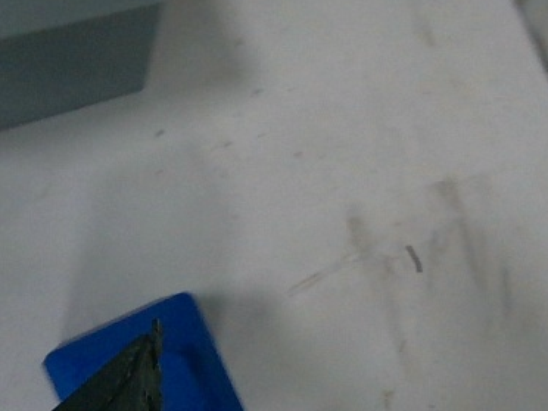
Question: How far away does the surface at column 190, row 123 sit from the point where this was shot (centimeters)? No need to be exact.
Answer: 27 cm, roughly.

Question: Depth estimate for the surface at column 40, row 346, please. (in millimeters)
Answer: Its depth is about 233 mm.

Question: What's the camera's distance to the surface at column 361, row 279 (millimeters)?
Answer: The depth is 276 mm.

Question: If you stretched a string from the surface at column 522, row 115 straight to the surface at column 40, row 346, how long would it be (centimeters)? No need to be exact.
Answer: 27 cm

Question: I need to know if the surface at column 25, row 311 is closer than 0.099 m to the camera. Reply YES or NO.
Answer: NO

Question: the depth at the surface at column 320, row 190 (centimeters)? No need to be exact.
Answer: 28 cm or so.

